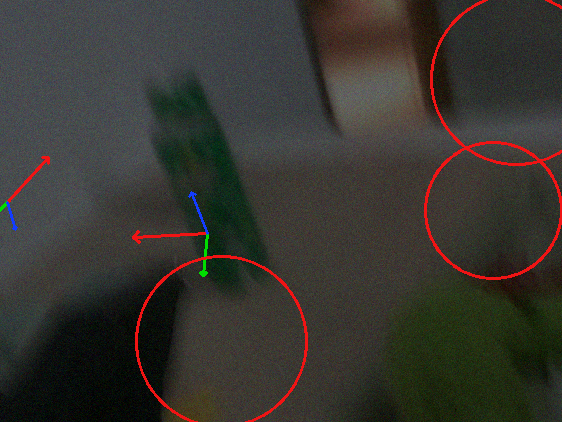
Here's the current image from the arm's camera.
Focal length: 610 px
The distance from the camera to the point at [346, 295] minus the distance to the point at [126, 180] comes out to -0.343 m.
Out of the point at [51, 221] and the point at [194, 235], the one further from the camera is the point at [51, 221].
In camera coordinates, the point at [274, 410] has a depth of 0.395 m.
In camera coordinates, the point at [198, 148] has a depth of 0.479 m.
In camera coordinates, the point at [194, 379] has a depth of 0.446 m.
